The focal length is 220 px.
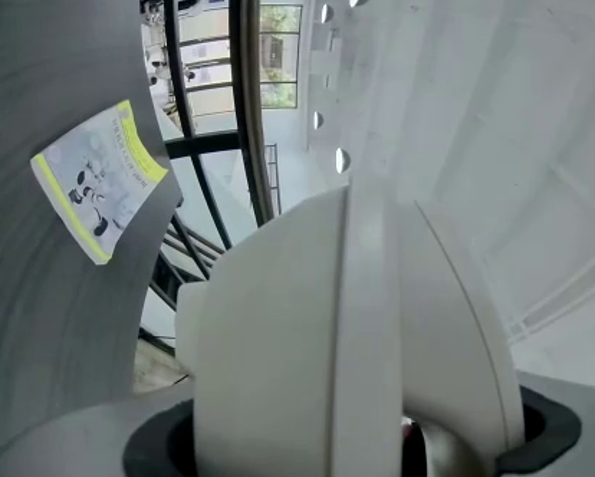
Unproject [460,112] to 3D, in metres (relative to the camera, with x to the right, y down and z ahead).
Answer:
(2.258, -1.999, 2.456)

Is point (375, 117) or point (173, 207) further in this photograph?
point (375, 117)

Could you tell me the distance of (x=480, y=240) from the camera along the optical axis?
236.3 centimetres

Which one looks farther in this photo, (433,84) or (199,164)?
(433,84)

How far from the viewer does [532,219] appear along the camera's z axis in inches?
60.66

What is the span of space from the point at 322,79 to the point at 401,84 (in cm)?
266.7

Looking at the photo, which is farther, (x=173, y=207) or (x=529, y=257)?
(x=529, y=257)

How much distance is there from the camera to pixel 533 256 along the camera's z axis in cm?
151.8

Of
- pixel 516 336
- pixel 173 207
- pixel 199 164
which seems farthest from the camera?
pixel 516 336

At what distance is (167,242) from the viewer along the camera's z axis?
247.8cm

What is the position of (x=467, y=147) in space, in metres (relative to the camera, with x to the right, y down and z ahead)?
(2.354, -1.441, 2.451)

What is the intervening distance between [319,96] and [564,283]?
690.4 centimetres

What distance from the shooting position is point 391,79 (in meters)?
3.83

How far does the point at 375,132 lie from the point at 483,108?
2886 millimetres

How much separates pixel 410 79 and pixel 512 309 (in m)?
4.33

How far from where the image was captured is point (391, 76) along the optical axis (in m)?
3.81

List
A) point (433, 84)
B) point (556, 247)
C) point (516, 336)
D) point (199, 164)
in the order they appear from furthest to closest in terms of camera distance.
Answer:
1. point (433, 84)
2. point (516, 336)
3. point (556, 247)
4. point (199, 164)

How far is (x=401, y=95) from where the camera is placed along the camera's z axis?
3674mm

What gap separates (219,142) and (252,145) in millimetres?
110

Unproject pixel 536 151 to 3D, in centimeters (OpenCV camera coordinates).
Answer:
(246.6, -109.2, 140.3)

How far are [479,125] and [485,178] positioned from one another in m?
0.78

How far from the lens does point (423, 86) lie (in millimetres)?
3099

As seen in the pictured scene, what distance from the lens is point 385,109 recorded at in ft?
13.95
